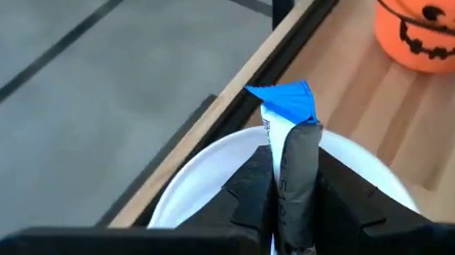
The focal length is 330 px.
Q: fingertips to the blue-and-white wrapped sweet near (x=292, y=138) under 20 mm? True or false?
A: False
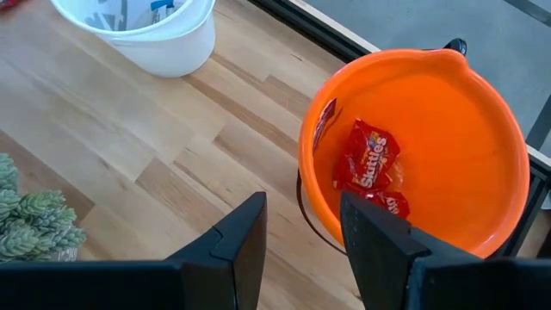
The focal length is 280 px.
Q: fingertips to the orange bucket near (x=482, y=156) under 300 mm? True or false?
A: True
